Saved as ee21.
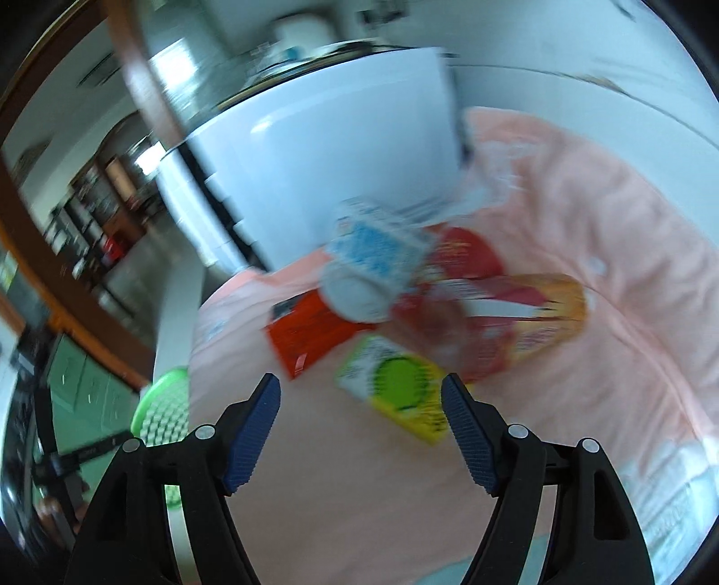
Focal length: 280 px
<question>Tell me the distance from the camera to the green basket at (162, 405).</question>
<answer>426 mm</answer>
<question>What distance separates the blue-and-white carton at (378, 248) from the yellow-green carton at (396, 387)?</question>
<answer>138 mm</answer>
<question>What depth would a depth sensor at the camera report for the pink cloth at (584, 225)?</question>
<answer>187 mm</answer>
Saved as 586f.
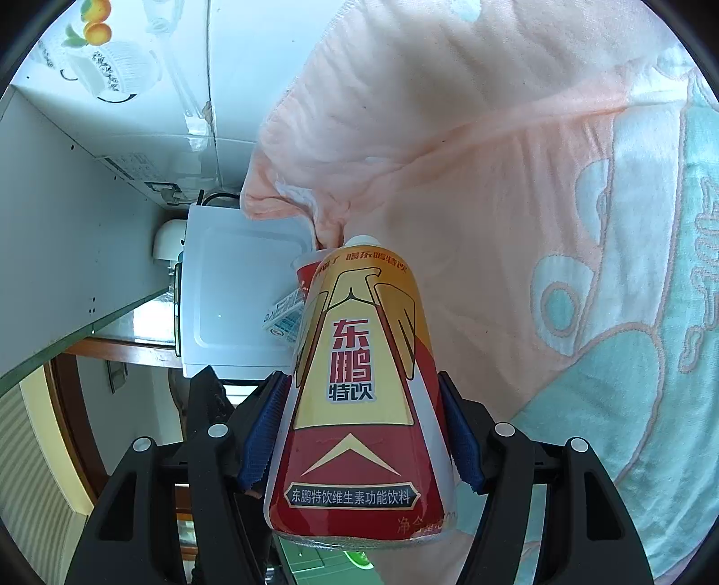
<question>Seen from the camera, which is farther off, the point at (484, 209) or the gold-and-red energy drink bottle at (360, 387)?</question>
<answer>the point at (484, 209)</answer>
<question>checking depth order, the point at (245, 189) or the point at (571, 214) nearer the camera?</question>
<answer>the point at (571, 214)</answer>
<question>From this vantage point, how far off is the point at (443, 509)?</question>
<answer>60 mm</answer>
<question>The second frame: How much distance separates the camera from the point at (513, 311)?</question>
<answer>142 mm</answer>
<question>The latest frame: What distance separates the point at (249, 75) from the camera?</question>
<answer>148 mm</answer>
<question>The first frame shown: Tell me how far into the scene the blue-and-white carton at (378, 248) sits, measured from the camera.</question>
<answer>265 mm</answer>
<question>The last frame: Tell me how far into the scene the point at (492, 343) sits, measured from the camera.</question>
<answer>159 mm</answer>
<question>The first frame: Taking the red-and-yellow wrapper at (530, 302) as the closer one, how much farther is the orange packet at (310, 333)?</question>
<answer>121 mm</answer>
